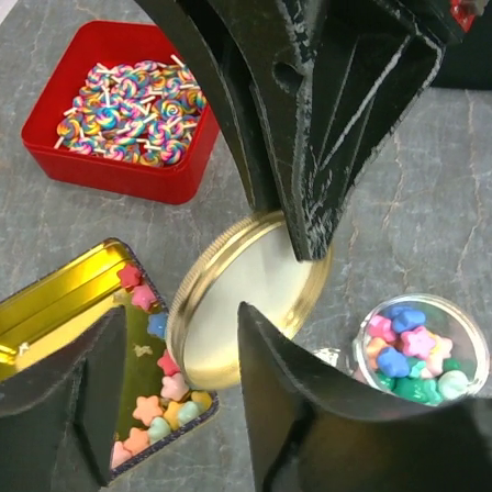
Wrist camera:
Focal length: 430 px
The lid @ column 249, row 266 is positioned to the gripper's right.
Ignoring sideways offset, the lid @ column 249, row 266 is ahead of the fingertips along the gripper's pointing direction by 1.7 centimetres.
